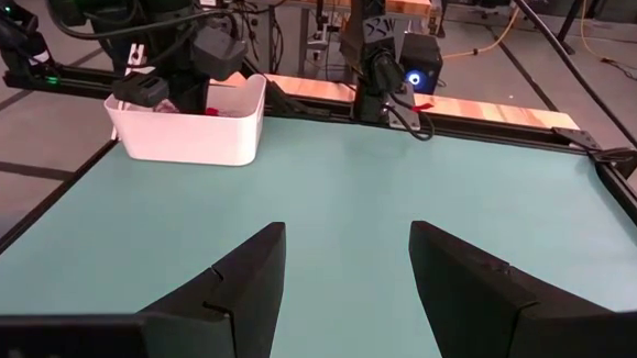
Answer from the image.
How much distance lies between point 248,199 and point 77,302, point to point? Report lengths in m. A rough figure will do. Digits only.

0.20

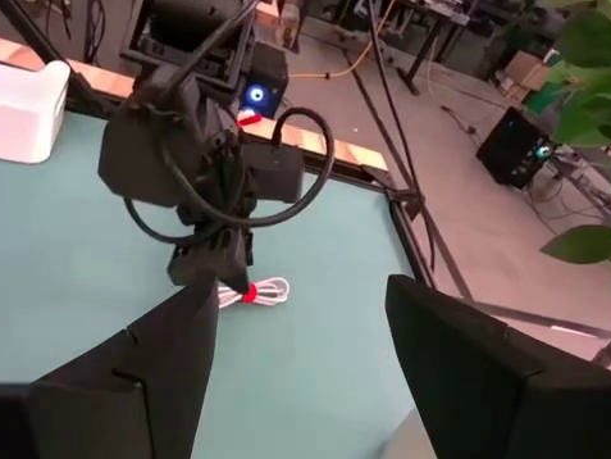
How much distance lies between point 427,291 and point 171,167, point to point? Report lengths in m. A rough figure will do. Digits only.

0.18

